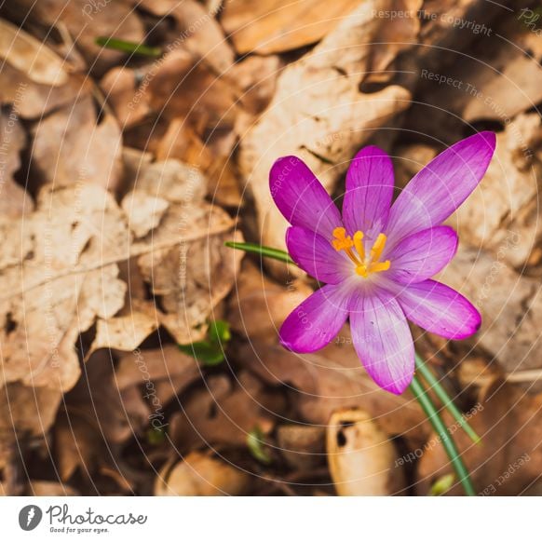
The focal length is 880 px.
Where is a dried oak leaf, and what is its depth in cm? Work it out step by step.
Pixel: (173, 259)
Edge pixels: (130, 348), (194, 168)
Apparent size = √((194 - 130)² + (348 - 168)²) = 191 px
Actual size ≈ 5.1 cm
Depth = focal length × actual size / apparent size = 880 × 5.1 / 191 = 23.5 cm
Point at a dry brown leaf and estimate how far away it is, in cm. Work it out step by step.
Pixel: (337, 386)
Edge pixels: (253, 351), (423, 422)
Apparent size = √((423 - 253)² + (422 - 351)²) = 184 px
Actual size ≈ 5.0 cm
Depth = focal length × actual size / apparent size = 880 × 5.0 / 184 = 23.9 cm
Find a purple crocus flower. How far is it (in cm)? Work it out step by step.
Pixel: (379, 255)
Edge pixels: (362, 363), (388, 156)
Apparent size = √((388 - 362)² + (363 - 156)²) = 209 px
Actual size ≈ 5.1 cm
Depth = focal length × actual size / apparent size = 880 × 5.1 / 209 = 21.5 cm
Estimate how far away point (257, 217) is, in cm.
23.6
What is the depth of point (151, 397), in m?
0.238
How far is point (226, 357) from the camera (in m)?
0.239
